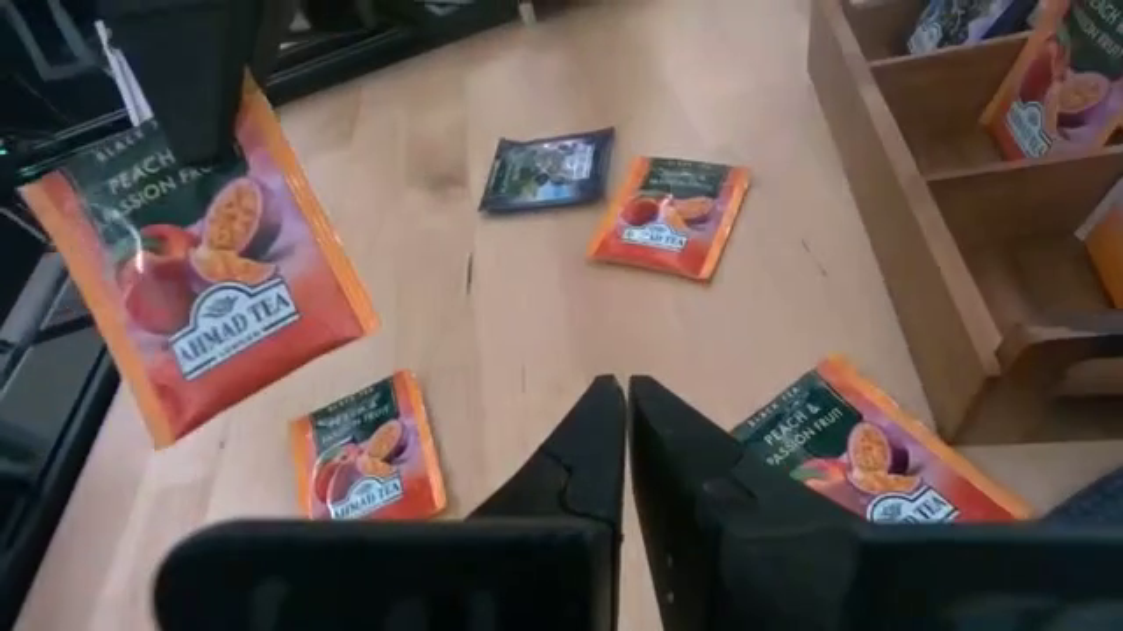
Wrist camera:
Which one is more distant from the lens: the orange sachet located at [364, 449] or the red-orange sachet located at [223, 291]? The orange sachet.
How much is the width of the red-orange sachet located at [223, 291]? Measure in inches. 2.5 in or so.
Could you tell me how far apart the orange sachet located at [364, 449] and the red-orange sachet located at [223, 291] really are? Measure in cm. roughly 13.2 cm
